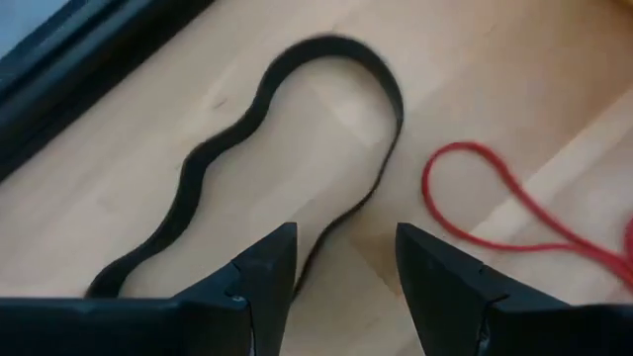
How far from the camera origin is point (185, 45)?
142mm

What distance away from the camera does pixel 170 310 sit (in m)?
0.034

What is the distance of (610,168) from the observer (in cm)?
11.1

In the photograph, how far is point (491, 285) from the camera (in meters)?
0.064

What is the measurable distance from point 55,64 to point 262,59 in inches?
3.34

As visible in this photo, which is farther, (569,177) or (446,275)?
(569,177)

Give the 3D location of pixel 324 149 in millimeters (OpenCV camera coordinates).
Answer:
(2, -12, 126)

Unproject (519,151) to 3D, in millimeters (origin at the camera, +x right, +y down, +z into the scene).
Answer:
(73, -11, 116)

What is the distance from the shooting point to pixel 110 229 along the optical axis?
0.132 meters

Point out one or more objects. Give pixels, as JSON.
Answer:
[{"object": "black rubber band", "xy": [253, 116]}]

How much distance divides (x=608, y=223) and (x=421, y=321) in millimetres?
78

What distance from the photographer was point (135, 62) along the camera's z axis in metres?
0.141

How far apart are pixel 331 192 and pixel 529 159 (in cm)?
7.3

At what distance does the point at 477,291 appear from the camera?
0.062 meters

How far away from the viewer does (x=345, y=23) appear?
0.134 metres

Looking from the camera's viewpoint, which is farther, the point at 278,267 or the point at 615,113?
the point at 615,113

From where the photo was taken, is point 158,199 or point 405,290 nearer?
point 405,290

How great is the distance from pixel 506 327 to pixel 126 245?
134 mm
